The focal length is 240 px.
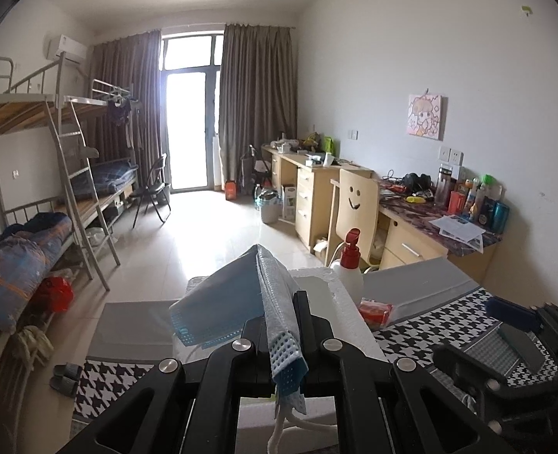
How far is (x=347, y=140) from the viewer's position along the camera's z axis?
2.275 metres

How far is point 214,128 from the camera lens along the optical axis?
344.0cm

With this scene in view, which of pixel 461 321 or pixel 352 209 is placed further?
pixel 352 209

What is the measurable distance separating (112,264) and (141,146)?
1.969m

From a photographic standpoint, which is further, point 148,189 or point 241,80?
point 241,80

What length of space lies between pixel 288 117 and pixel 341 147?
1.514m

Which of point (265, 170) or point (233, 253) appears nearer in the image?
point (233, 253)

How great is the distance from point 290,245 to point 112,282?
1.633 meters

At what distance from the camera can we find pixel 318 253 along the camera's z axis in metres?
1.973

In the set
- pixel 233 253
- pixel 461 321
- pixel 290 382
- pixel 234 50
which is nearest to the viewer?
pixel 290 382

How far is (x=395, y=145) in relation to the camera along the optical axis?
1.604 m

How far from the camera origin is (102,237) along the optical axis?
172.1 cm

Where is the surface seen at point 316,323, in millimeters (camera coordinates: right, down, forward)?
(15, 39, 92)

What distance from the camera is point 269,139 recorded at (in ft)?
11.738

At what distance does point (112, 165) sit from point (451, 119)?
3.861m

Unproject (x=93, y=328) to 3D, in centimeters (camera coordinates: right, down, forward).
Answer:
(-121.6, 63.9, 110.1)

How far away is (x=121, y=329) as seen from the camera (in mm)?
356

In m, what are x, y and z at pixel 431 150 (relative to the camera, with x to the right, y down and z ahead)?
(0.990, -0.512, 1.269)

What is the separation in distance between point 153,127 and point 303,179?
250.5 cm

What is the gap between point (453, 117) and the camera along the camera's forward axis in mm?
1036

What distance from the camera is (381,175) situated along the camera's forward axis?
1.824 m

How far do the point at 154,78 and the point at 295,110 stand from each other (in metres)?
2.265

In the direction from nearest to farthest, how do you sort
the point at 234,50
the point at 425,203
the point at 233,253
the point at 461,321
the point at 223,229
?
the point at 461,321 < the point at 425,203 < the point at 233,253 < the point at 223,229 < the point at 234,50
